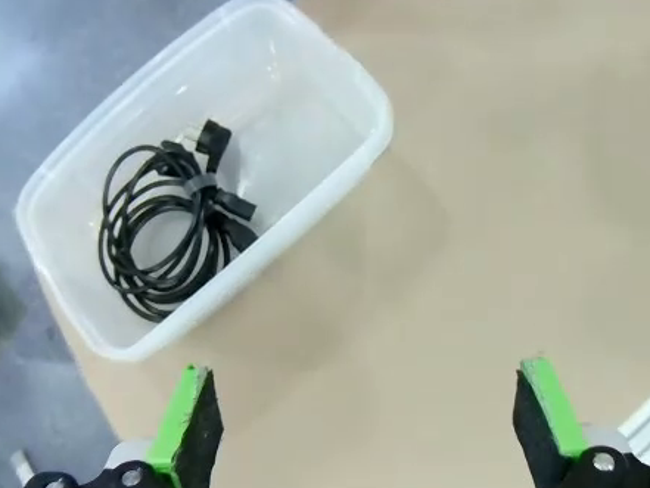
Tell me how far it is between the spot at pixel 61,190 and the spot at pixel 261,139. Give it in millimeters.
215

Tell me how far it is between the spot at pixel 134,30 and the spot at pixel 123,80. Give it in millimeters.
205

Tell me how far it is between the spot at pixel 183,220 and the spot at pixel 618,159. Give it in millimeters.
467

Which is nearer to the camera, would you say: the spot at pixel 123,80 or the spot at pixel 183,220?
spot at pixel 183,220

